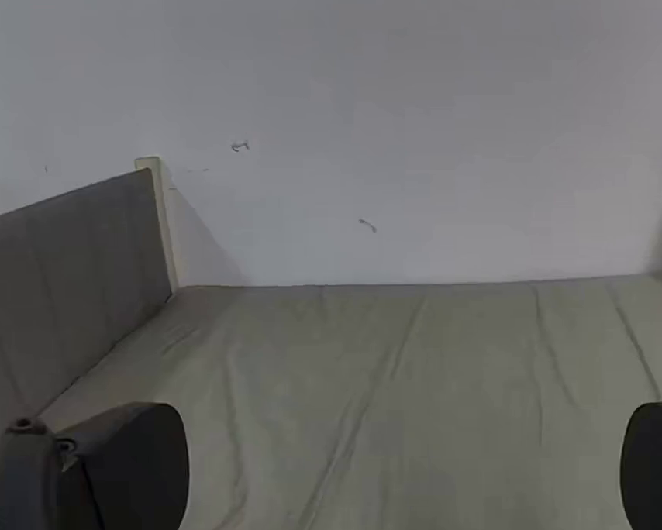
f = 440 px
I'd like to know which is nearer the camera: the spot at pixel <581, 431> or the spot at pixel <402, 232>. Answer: The spot at pixel <581, 431>
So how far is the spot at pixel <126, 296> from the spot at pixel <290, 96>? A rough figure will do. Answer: About 0.64 metres
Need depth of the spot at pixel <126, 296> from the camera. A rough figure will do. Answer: About 1.02 metres
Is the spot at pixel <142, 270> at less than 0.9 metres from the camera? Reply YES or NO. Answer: NO
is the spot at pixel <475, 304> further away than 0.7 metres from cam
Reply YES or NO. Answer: YES
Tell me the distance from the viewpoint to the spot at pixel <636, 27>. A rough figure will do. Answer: About 0.83 metres
